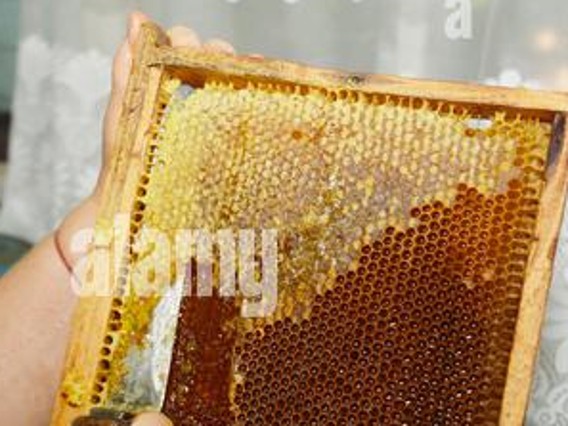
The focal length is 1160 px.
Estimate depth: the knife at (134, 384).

Roughly 0.727 m.

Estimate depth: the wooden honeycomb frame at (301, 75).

Roughly 0.723 m.

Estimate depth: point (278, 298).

Roughly 0.712 m.

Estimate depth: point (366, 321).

Roughly 0.701 m.

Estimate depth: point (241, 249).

Roughly 0.724 m.

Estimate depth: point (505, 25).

Roughly 0.939 m.

